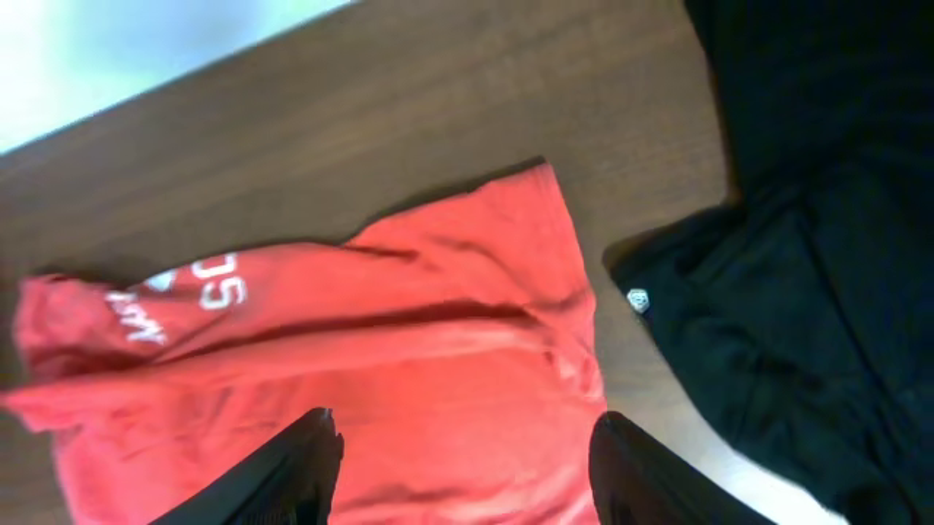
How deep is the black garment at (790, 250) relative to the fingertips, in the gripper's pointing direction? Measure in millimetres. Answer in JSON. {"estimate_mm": 259}
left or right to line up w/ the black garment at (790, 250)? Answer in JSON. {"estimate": "right"}
